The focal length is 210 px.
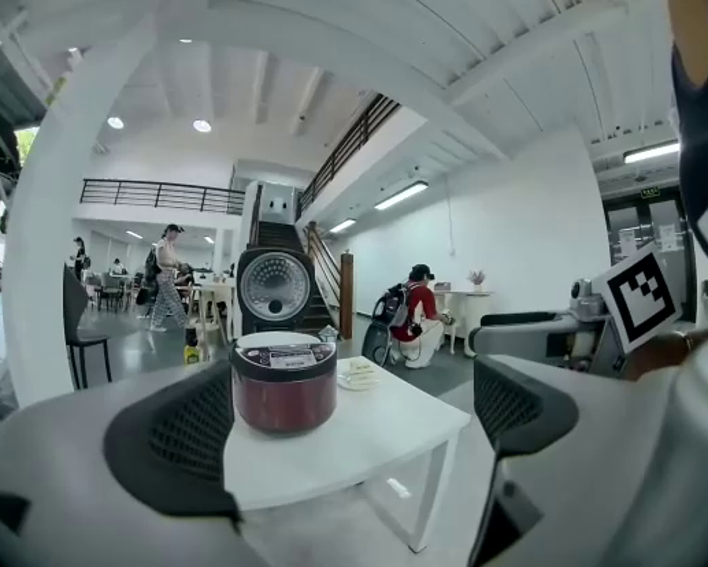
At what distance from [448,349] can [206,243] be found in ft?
20.399

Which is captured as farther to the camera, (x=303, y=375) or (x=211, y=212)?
(x=211, y=212)

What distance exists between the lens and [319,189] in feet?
14.882

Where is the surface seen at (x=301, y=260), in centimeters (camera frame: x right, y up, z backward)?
(-18.1, 7.7, -70.2)

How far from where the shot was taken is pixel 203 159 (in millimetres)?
4561

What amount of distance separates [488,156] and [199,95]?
21.665 ft

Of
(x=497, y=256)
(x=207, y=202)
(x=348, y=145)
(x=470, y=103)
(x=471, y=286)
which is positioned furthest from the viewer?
(x=207, y=202)

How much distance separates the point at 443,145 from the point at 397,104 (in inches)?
30.88

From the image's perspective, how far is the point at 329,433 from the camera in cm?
41.4

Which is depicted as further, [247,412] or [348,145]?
[348,145]

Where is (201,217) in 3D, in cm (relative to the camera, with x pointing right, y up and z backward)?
(-422.5, 174.7, -481.2)

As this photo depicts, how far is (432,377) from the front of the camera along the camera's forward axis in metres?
1.771

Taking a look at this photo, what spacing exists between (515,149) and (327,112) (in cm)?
507.9

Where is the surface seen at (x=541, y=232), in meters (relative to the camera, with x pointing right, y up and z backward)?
(2.038, 0.511, -1.727)

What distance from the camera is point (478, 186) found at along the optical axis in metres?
2.367

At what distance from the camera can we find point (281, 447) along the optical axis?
348mm

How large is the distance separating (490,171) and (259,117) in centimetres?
627.8

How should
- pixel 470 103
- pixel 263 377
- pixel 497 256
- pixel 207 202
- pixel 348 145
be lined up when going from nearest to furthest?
1. pixel 263 377
2. pixel 470 103
3. pixel 497 256
4. pixel 348 145
5. pixel 207 202

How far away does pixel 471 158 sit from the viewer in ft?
7.724

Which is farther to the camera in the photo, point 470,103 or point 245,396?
point 470,103

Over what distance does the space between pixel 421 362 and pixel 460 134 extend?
103.70 inches

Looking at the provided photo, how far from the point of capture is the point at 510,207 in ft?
6.644

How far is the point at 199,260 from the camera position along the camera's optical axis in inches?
196.05
